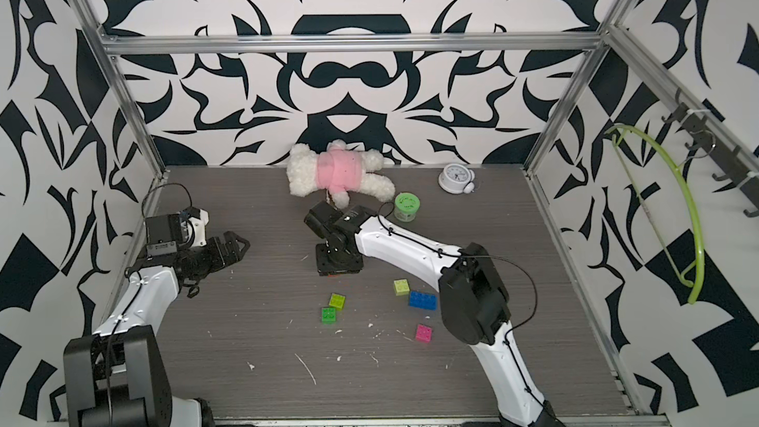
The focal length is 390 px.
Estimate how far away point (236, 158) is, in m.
1.252
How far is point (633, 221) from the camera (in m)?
0.871
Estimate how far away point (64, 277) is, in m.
0.847
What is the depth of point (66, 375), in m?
0.424
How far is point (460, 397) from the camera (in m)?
0.813
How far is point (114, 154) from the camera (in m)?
1.049
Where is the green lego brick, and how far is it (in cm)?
(329, 313), 90.9 cm
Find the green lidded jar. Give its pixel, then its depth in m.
(408, 205), 1.077 m
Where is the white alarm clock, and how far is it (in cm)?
(456, 177), 116.3 cm
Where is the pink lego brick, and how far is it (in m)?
(425, 333), 0.880 m
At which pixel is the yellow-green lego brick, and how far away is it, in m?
(401, 286), 0.956 m
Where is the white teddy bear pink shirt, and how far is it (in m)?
(339, 170), 1.099 m
